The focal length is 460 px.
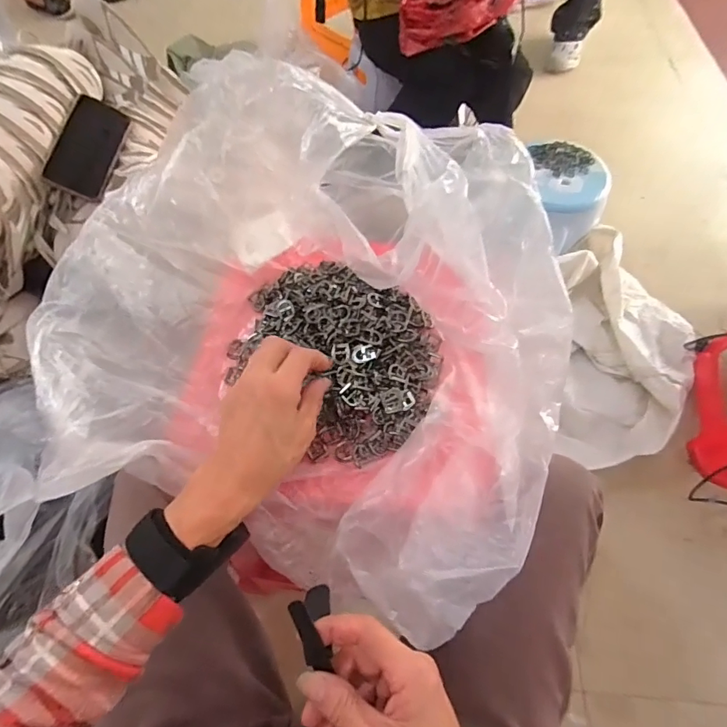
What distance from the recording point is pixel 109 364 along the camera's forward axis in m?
0.366

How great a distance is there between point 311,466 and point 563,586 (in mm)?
235

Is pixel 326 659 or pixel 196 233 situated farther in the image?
pixel 196 233

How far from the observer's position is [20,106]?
64.5 cm

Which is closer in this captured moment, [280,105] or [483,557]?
[483,557]

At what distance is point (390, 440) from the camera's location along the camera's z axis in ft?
1.308

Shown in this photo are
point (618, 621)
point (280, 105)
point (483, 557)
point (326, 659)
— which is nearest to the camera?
point (326, 659)

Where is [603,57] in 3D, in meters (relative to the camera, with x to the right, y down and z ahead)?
(0.815, -1.036, 1.556)

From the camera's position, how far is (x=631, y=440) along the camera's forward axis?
0.861 m

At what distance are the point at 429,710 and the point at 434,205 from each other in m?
0.324

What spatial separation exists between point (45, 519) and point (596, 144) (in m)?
1.568

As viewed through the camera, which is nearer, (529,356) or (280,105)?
(529,356)

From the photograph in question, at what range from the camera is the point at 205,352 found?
0.444m

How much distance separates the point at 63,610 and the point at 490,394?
324mm

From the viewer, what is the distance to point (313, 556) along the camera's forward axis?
0.385 meters

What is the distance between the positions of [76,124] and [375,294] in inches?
22.11

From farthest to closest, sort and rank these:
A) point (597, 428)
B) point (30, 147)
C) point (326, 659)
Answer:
point (597, 428) > point (30, 147) > point (326, 659)

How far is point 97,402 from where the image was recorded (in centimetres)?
34.4

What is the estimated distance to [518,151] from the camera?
369mm

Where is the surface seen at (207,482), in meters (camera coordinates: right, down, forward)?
(-0.109, 0.083, 0.321)

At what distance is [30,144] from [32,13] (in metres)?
2.026

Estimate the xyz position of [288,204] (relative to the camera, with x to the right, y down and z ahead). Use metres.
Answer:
(-0.080, -0.169, 0.487)

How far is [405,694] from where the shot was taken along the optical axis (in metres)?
0.251
